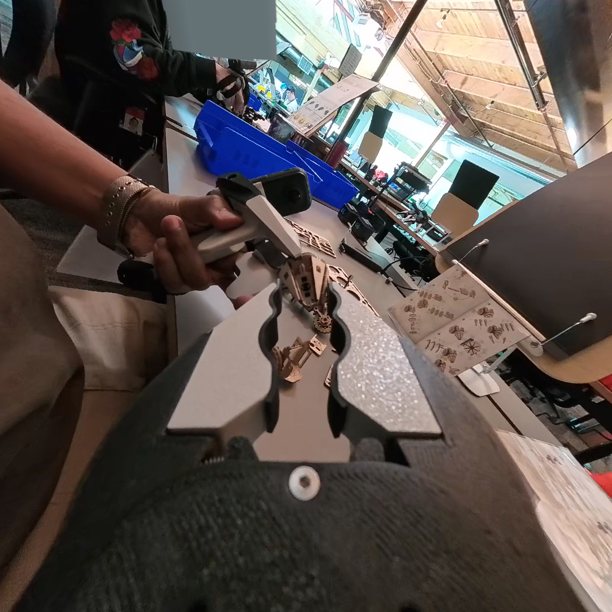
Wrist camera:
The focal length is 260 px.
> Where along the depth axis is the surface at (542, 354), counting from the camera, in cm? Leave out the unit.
42.0
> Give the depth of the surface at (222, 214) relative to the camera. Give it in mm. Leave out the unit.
185
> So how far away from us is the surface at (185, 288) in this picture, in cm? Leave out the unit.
22.3
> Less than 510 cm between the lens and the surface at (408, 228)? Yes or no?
Yes.
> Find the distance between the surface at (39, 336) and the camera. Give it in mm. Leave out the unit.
180
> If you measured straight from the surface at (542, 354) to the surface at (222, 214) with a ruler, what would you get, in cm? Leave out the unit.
52.6
